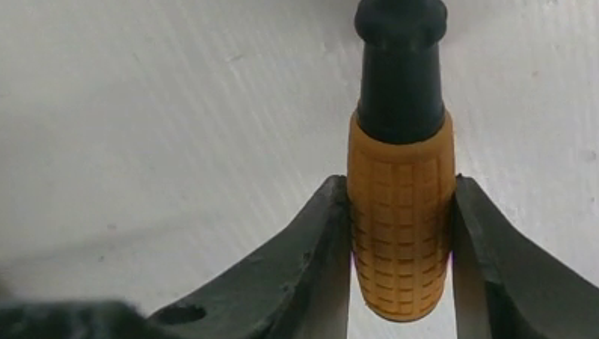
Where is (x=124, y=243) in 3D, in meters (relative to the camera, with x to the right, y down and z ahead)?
(-0.056, 0.024, 0.230)

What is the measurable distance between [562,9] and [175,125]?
115mm

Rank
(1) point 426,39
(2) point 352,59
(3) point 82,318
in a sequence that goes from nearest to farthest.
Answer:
(3) point 82,318 < (1) point 426,39 < (2) point 352,59

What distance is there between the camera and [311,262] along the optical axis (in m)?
0.10

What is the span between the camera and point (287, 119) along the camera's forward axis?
7.53 inches

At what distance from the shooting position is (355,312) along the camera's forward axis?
0.794 feet

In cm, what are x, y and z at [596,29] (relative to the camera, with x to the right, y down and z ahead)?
(8.0, -3.8, 16.1)

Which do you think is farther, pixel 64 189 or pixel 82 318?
pixel 64 189

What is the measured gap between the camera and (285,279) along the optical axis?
8.9 centimetres

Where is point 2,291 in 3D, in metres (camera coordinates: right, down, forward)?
(-0.101, 0.042, 0.250)

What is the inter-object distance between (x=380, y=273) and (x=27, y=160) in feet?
0.41

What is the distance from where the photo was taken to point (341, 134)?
193 mm

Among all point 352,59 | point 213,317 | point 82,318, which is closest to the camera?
point 82,318

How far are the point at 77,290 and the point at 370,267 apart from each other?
0.465ft

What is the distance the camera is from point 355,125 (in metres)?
0.12

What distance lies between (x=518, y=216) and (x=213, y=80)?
105 mm

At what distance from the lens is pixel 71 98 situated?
0.640ft

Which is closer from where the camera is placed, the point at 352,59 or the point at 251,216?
the point at 352,59

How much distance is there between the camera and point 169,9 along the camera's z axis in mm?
174

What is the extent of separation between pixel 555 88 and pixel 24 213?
17.1 centimetres

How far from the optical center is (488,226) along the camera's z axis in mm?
106

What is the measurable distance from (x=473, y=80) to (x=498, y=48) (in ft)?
0.04

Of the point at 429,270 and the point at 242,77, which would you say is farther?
the point at 242,77
